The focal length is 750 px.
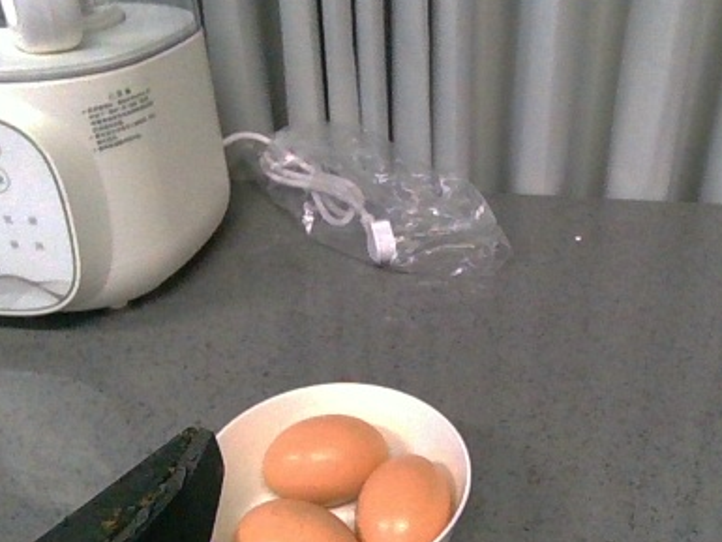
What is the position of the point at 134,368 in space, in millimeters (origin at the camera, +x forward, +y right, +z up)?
(486, -141, -62)

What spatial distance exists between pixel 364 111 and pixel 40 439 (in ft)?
1.32

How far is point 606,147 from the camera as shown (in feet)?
2.32

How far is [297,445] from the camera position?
1.155 ft

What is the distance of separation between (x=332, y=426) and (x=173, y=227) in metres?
0.23

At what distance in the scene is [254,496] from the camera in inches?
14.01

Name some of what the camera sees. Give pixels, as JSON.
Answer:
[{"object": "bowl", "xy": [340, 505]}]

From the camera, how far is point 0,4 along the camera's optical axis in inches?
19.59

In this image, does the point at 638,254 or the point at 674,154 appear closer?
the point at 638,254

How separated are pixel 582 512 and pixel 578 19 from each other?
0.45 metres

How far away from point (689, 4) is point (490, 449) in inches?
16.75

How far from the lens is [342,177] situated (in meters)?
0.64

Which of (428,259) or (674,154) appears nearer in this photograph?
(428,259)

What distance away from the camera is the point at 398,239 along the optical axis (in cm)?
58.1

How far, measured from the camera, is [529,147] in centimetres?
71.0

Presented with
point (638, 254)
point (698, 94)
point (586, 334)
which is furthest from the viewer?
point (698, 94)

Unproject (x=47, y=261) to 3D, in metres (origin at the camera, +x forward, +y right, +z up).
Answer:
(0.476, -0.188, 0.005)

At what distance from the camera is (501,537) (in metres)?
0.34
